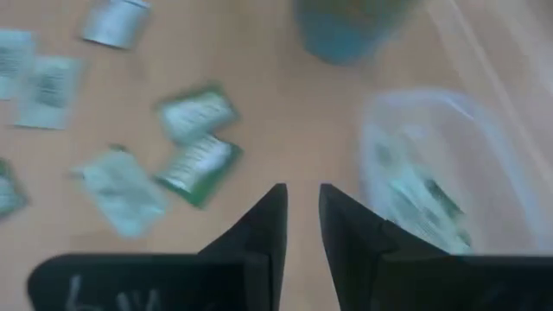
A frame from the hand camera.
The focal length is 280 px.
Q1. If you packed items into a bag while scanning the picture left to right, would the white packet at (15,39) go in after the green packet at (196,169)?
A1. No.

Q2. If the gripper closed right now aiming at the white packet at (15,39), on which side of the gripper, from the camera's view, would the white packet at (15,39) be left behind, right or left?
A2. Left.

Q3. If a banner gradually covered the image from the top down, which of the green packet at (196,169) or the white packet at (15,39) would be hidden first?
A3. The white packet.

